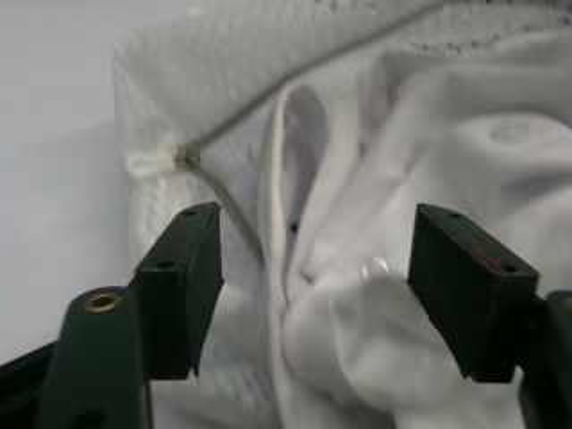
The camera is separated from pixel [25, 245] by 15 cm.
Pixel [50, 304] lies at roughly 13 cm from the camera.
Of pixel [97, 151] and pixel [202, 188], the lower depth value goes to pixel [202, 188].
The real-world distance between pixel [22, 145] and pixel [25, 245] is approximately 7 cm.
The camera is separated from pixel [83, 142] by 20 cm.
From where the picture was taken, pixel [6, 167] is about 17 cm away.
